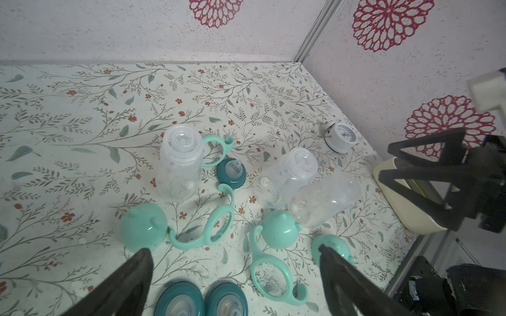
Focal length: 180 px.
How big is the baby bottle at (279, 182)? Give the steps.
Actual size ~ 13.7 cm
Edge pixels: (262, 203), (308, 150)
Apparent size = sqrt((308 - 262)**2 + (203 - 150)**2) = 70 px
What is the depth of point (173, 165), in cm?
23.7
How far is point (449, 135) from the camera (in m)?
0.247
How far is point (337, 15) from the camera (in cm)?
67.6
